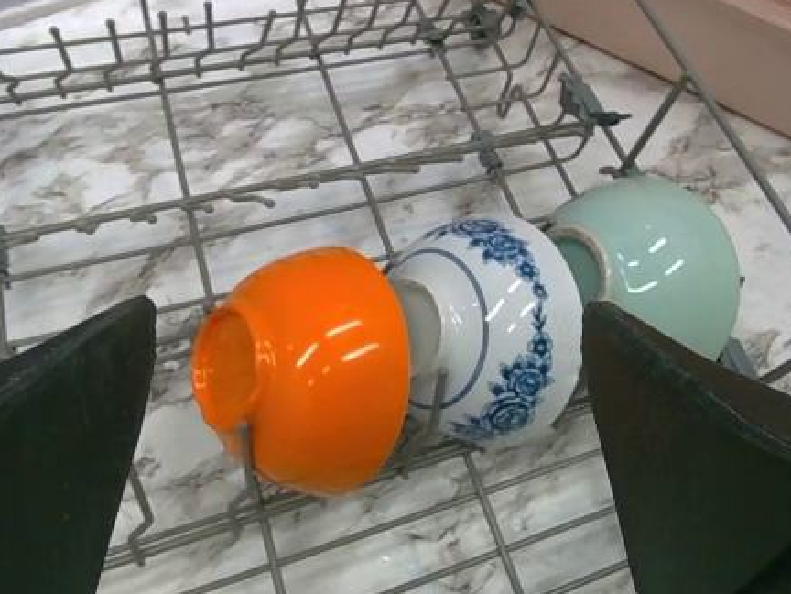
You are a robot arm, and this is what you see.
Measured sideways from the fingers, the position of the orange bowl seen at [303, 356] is 3.3 cm to the left.
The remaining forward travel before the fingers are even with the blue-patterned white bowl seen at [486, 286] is 10.5 cm.
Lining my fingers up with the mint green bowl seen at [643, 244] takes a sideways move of 12.3 cm to the right.
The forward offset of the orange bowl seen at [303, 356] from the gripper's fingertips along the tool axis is 6.8 cm.
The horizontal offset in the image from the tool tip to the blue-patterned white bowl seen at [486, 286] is 4.5 cm to the right.
